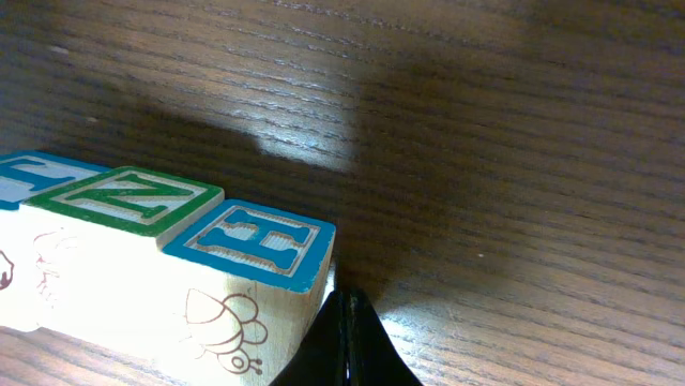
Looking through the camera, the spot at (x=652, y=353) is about 9cm away.
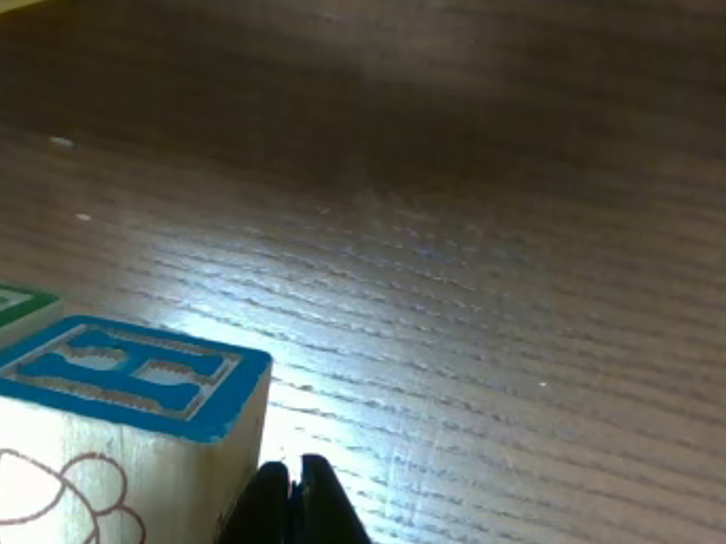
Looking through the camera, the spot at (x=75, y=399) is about 8cm away.
